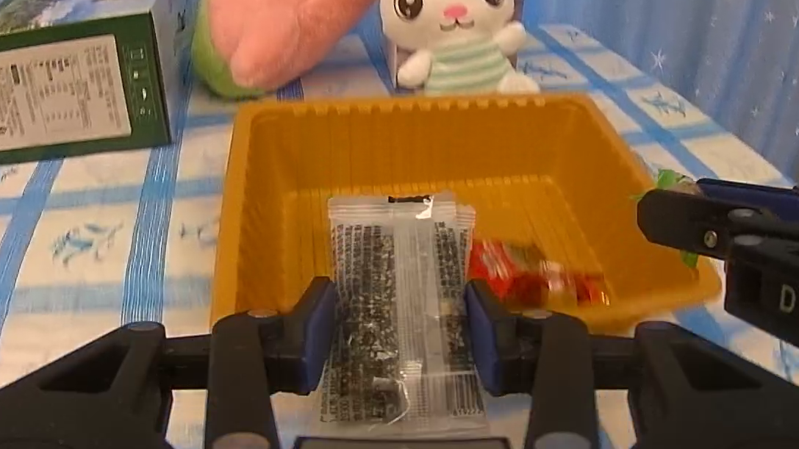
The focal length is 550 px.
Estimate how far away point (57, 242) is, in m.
0.357
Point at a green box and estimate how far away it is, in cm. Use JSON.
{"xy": [76, 65], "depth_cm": 41.0}
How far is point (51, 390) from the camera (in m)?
0.068
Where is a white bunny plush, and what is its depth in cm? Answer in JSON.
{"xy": [447, 9], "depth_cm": 46.8}
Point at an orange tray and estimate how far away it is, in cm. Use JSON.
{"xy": [545, 171], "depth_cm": 44.7}
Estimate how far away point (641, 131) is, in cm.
53.2
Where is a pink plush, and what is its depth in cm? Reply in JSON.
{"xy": [279, 15], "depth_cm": 50.4}
